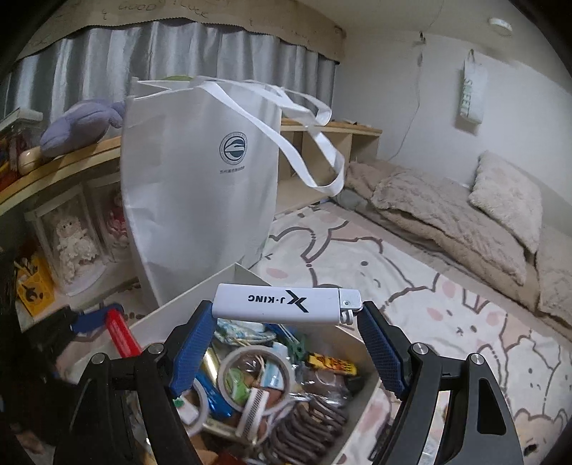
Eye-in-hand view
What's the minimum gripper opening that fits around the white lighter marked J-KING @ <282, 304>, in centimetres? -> 1.9 centimetres
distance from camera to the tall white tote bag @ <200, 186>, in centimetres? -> 25.7 centimetres
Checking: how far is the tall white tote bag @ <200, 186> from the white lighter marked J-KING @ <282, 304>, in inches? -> 8.3 inches
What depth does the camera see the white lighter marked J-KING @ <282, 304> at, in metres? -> 0.108 metres
